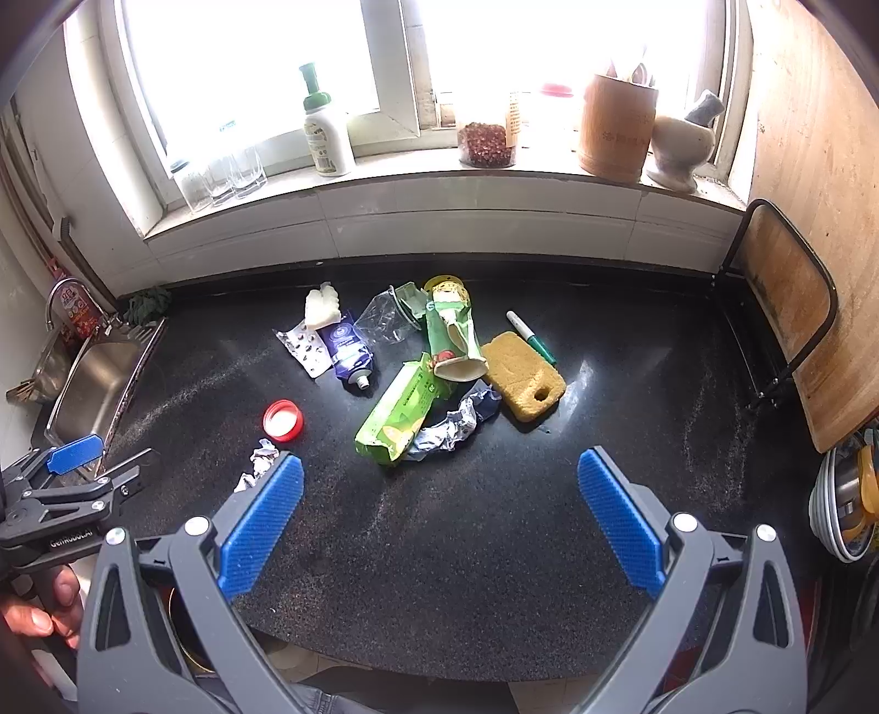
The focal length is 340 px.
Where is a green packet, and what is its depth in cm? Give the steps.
Position in the image: (404, 415)
Endpoints: (383, 394), (422, 425)
Apparent size = √((422 - 383)² + (425 - 394)²) = 50 px
Physical size ≈ 5.0 cm
Depth = focal length × physical size / apparent size = 340 × 5.0 / 50 = 34.0 cm
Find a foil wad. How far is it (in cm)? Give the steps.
Position in the image: (456, 426)
Endpoints: (414, 461), (495, 390)
Apparent size = √((495 - 414)² + (461 - 390)²) = 108 px
Physical size ≈ 11.4 cm
Depth = focal length × physical size / apparent size = 340 × 11.4 / 108 = 35.9 cm
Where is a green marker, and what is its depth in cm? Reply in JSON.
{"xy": [530, 338], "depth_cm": 41.1}
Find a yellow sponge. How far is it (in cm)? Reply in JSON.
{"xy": [525, 377], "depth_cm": 36.0}
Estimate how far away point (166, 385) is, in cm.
44.5
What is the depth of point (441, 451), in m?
0.352
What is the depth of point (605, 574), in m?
0.254
